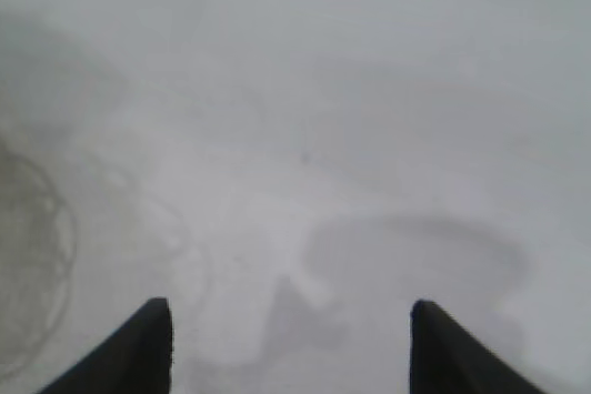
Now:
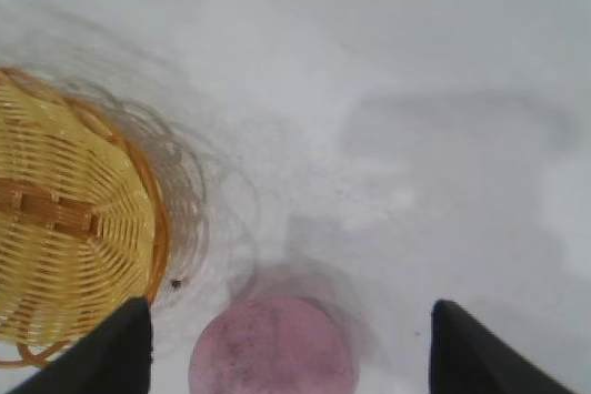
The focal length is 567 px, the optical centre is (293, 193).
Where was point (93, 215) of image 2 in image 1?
out of view
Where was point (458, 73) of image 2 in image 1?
[349, 281]
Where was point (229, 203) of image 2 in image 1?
out of view
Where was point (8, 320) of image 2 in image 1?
out of view
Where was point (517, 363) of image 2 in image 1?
on the gripper
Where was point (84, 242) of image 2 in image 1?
out of view
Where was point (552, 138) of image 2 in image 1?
hidden
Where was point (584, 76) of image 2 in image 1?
[463, 276]
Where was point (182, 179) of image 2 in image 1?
out of view
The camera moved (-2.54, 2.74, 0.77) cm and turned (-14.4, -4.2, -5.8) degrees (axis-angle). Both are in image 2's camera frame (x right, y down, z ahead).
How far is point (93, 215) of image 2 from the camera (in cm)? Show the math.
In image 1: out of view, so can't triangulate
Depth by eye ≈ 25.4 cm
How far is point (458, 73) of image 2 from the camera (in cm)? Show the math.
In image 1: (349, 281)
Lens distortion: small
Without the rotation = (349, 281) rotated by (14.4, 4.2, 5.8) degrees = (389, 145)
Parallax in y = 145 - 73 = 72 px
Pixels from centre = 145 - 193 = -48 px
Depth = (focal length · move down - pixels from centre · move ahead) / parallax = (567 · 2.74 - (-48) · 0.77) / 72 = (1553.58 - (-36.96)) / 72 = 1590.54 / 72 = 22.1 cm
